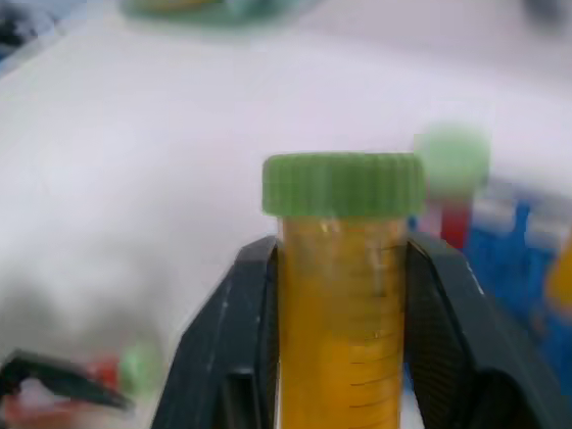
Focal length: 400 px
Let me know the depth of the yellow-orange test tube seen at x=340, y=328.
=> In this image, the depth of the yellow-orange test tube seen at x=340, y=328 is roughly 81 millimetres.
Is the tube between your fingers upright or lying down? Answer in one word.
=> Upright
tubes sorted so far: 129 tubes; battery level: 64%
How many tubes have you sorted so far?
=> 129 tubes
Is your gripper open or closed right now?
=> It is partly open, with its fingers on either side of a tube.
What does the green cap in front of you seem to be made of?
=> Ridged plastic
